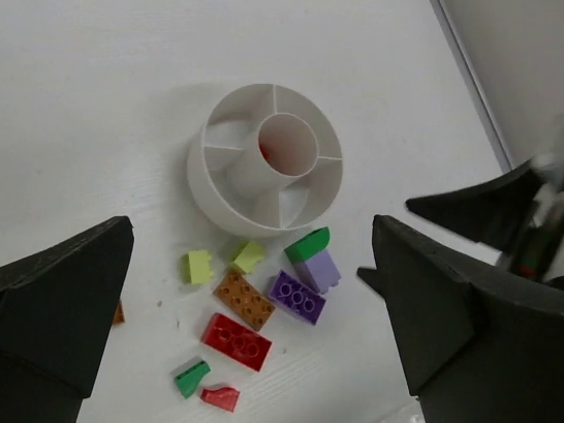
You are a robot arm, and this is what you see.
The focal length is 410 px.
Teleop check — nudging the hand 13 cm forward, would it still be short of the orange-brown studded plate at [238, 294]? No
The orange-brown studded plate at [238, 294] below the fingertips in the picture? Yes
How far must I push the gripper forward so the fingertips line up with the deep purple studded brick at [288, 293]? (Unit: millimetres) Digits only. 97
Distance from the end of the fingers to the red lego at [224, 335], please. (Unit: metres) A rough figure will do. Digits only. 0.29
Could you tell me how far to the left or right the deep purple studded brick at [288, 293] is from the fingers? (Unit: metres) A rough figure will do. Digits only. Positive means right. 0.03
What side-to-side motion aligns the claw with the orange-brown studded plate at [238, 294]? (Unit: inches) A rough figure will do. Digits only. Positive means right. -1
